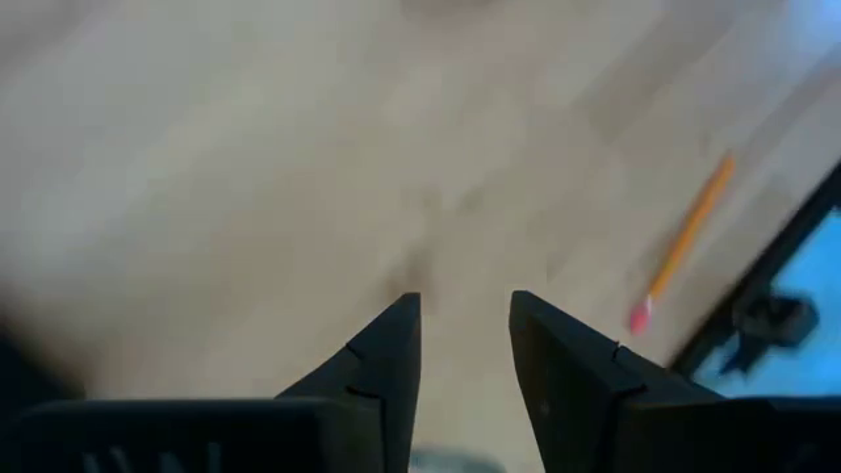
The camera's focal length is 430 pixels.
The lateral shift required before the jaws line up with the orange pencil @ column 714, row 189 is 254 millimeters right.
Along the tool axis, the orange pencil sits beyond the tool tip by 284 millimeters.
